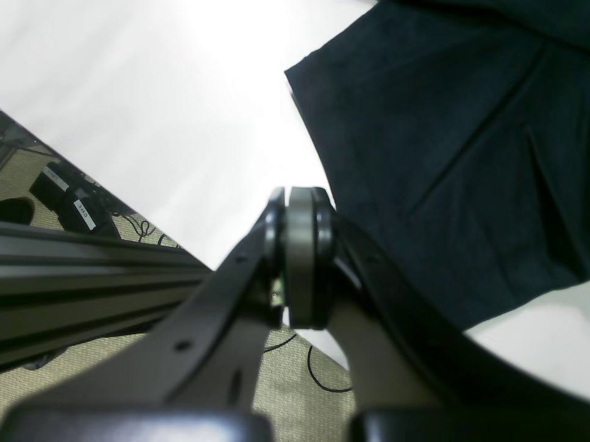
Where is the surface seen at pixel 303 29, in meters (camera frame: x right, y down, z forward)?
(0.005, -0.106, 0.187)

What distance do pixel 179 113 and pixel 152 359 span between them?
165mm

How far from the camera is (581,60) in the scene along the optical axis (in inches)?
6.56

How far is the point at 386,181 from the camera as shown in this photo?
17.4 centimetres

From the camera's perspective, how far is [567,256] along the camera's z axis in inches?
6.34

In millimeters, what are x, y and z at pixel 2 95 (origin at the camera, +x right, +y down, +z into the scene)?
(-178, -76, 207)

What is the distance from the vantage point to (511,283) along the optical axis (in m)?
0.164

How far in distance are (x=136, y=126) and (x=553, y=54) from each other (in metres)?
0.226

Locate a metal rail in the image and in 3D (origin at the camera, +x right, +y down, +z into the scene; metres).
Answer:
(32, 276), at (-0.142, 0.030, 0.185)

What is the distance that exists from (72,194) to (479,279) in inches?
30.25

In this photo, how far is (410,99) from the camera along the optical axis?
175 millimetres

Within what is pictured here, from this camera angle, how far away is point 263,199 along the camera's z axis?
7.16 inches

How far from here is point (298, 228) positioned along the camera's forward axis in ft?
0.291

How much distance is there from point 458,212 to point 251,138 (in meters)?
0.116

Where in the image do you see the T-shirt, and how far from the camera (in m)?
(482, 153), 0.170 m

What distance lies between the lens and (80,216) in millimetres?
695
